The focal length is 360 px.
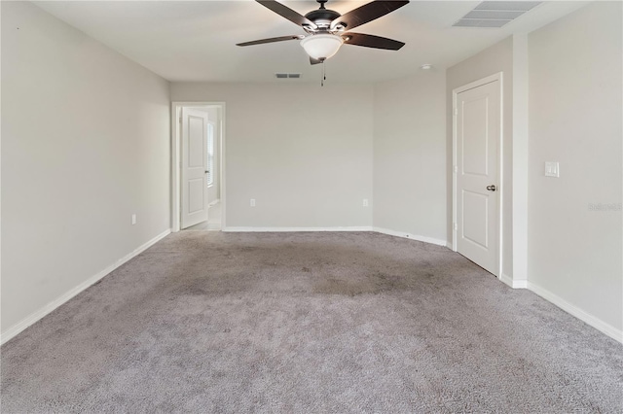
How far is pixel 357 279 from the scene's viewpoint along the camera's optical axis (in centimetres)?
350

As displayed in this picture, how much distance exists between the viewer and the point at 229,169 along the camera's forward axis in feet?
18.6

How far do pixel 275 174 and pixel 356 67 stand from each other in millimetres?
2066

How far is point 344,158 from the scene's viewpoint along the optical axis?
18.8ft

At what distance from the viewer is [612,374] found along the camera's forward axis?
76.0 inches

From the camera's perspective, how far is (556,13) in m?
2.73

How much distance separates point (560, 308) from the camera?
9.25 feet

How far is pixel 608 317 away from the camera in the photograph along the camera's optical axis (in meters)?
2.42

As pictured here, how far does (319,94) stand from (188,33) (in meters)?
2.70

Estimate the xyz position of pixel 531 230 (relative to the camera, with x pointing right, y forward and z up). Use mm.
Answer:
(1972, 3242, -214)

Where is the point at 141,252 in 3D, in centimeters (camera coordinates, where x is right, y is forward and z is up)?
(-211, 449, -56)

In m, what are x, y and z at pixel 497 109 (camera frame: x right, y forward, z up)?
(1.80, 3.48, 0.94)

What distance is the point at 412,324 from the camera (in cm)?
253

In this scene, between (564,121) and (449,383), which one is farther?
(564,121)

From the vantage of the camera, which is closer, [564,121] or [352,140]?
[564,121]

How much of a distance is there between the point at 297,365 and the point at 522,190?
258cm

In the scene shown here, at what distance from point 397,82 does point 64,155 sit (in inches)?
166

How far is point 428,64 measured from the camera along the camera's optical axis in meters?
4.36

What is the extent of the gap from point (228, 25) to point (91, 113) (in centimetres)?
153

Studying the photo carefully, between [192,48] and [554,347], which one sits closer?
[554,347]

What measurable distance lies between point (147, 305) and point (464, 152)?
3.65m

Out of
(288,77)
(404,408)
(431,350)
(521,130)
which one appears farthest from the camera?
(288,77)

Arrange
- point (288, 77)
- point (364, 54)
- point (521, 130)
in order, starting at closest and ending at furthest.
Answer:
point (521, 130) → point (364, 54) → point (288, 77)
